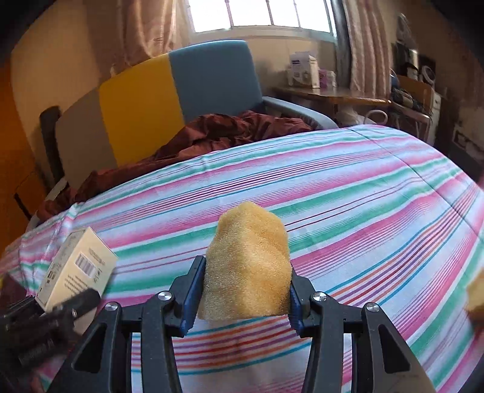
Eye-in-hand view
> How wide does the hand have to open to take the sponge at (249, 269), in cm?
5 centimeters.
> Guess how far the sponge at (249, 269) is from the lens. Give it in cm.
8 centimeters.
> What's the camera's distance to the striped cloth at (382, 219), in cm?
15 centimeters.
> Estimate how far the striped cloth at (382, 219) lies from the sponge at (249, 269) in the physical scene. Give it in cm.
16 centimeters.
